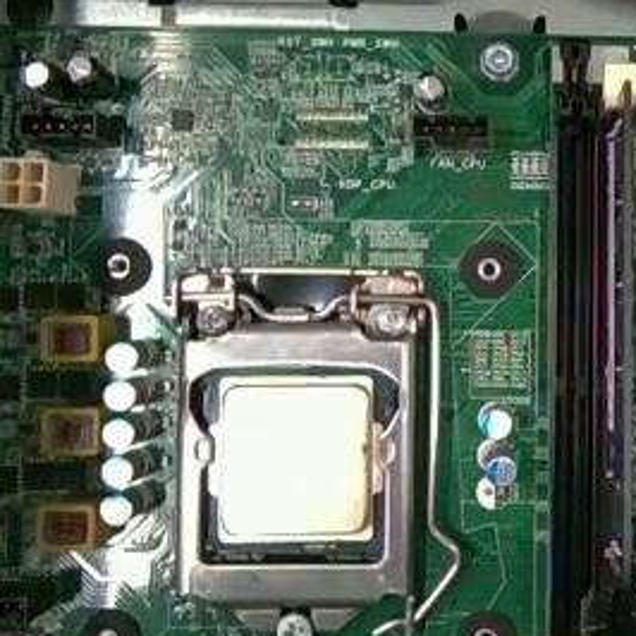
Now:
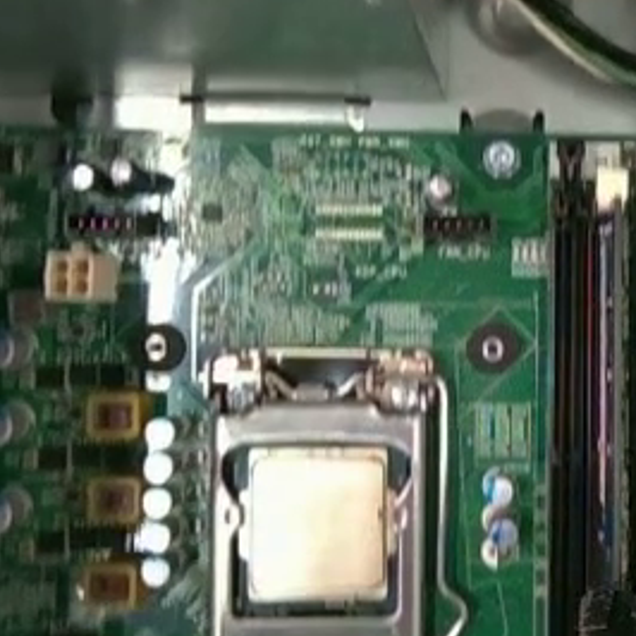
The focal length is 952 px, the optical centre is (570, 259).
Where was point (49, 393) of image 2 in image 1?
[1, 316]
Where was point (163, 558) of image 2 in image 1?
[125, 496]
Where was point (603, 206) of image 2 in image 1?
[611, 103]
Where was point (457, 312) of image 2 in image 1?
[450, 229]
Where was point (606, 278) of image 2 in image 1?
[614, 184]
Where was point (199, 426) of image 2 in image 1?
[166, 352]
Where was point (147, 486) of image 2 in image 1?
[107, 417]
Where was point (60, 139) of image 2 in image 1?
[15, 38]
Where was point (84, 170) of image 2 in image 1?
[39, 68]
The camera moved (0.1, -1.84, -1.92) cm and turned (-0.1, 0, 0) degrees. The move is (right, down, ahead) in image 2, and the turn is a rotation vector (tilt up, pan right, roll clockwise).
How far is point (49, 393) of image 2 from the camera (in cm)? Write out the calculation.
Match in image 1: (1, 316)
Lens distortion: too large to triangulate
Estimated depth ≈ 21.0 cm
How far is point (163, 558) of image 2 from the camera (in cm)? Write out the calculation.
Match in image 1: (125, 496)
Lens distortion: small
With the camera's turn undone = (125, 496) rotated by (0.1, 0, 0) degrees = (125, 494)
Shift in y = 494 - 558 = -64 px
Pixels from centre = 494 - 259 = 235 px
Depth = (focal length × move down - pixels from centre × move ahead) / shift = (952 × (-1.84) - 235 × (-1.92)) / (-64) = (-1751.68 - (-451.2)) / (-64) = -1300.48 / (-64) = 20.3 cm
